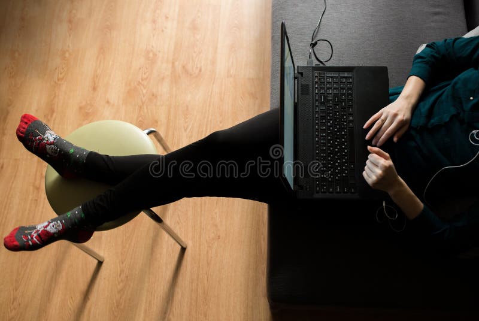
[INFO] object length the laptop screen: 0.37 m
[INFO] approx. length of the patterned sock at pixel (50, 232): 0.24 m
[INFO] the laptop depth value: 1.35 m
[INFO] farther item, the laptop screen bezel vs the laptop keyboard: The laptop keyboard
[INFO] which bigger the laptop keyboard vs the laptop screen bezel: The laptop screen bezel
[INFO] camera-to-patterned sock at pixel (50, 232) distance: 1.37 m
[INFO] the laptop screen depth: 1.28 m
